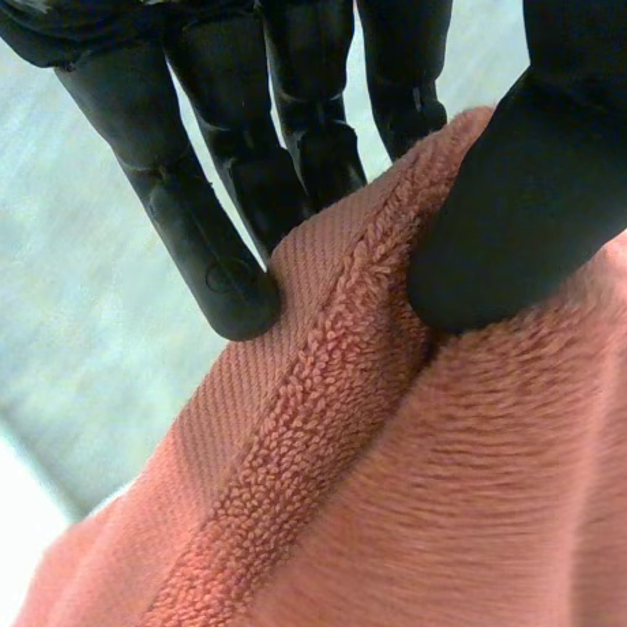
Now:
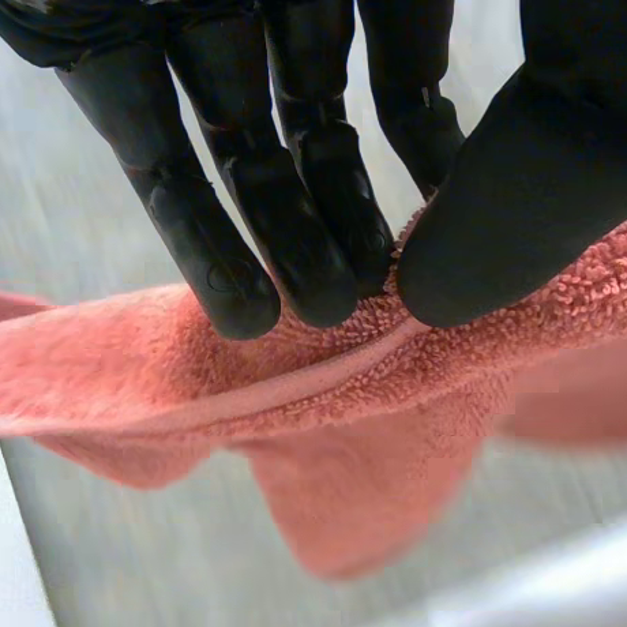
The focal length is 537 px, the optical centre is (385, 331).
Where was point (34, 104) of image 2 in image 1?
out of view
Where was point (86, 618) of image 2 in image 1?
[28, 419]
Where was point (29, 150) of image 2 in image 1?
out of view
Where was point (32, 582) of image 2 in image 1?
out of view
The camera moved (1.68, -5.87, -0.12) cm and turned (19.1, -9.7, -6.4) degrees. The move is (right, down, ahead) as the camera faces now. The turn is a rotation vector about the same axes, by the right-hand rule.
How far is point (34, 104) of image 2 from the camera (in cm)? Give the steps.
Match in image 1: out of view, so can't triangulate
Depth by eye ≈ 59.0 cm
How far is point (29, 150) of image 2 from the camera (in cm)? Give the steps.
Match in image 1: out of view, so can't triangulate
Depth by eye ≈ 58.6 cm
